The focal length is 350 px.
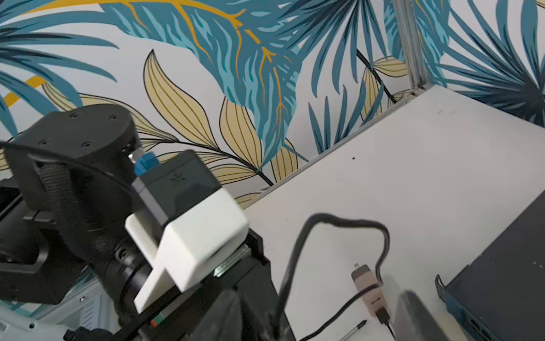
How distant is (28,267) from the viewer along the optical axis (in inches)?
10.20

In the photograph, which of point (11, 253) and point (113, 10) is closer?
point (11, 253)

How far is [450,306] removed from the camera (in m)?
0.427

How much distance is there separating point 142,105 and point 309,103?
0.344m

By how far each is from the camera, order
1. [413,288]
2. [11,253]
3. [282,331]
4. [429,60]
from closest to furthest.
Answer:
1. [282,331]
2. [11,253]
3. [413,288]
4. [429,60]

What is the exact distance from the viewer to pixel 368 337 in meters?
0.469

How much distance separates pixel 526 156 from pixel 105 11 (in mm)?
732

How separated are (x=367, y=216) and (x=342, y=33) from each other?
1.255 feet

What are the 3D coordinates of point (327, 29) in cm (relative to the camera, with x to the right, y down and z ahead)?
(12.1, -28.8, 71.7)

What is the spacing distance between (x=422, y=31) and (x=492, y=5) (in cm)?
21.0

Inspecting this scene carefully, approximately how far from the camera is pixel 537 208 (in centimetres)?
42.7

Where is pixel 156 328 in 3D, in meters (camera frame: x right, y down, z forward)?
(-0.057, 0.073, 0.202)

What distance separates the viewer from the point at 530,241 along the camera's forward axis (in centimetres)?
40.6

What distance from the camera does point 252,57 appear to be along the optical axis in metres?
0.692

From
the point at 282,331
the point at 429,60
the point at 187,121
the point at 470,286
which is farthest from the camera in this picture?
the point at 429,60

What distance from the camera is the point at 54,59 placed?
590 mm

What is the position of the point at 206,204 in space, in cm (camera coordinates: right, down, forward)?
(-2.7, 1.2, 15.7)

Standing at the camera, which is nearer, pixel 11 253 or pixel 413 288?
pixel 11 253

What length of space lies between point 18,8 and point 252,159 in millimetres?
470

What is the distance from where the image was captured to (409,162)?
2.119 ft

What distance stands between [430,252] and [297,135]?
1.306 ft

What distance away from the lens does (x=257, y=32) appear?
2.205 ft

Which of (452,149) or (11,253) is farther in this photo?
(452,149)
